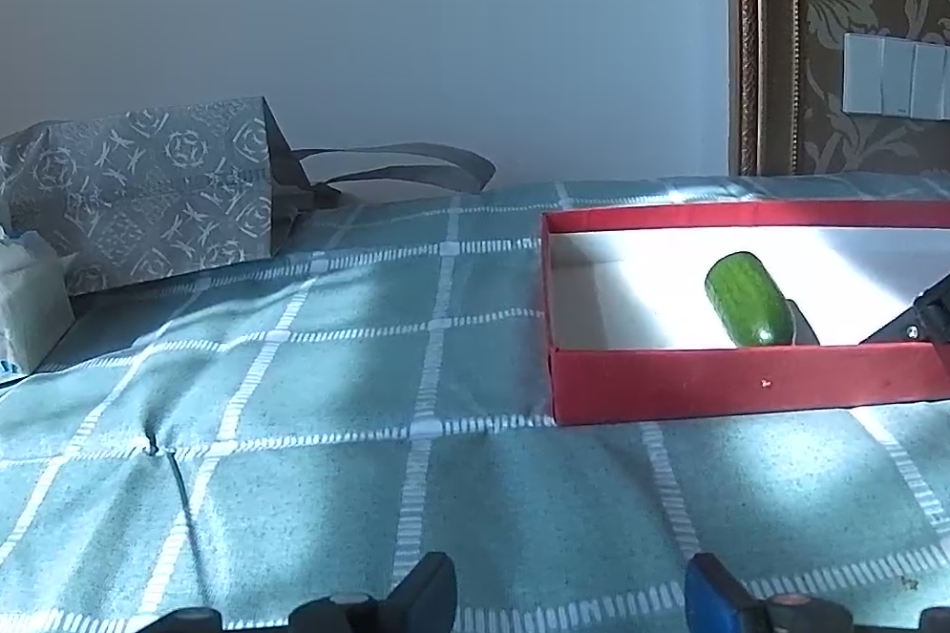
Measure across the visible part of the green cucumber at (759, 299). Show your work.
True span: about 3.0 cm
Opposite edges: (722, 320), (779, 288)
Span in pixels = sqrt((779 - 722)^2 + (320 - 288)^2) = 65 px
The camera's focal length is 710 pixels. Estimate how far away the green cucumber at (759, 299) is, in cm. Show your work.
Distance = focal length * true span / span in pixels = 710 * 3.0 / 65 = 32.8 cm
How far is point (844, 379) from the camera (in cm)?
27.2
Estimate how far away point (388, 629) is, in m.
0.10
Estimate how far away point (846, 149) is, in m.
0.70
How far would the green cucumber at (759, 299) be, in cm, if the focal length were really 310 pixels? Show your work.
Distance = focal length * true span / span in pixels = 310 * 3.0 / 65 = 14.3 cm
